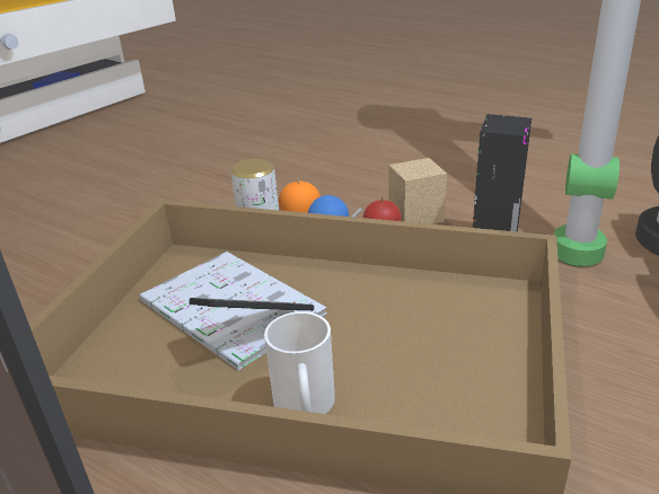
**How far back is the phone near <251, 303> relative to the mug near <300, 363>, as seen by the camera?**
roughly 0.103 m

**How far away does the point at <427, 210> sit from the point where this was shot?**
roughly 1.048 m

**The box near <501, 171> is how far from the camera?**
roughly 0.884 m

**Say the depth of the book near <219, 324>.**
roughly 0.843 m

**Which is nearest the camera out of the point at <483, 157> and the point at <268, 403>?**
the point at <268, 403>

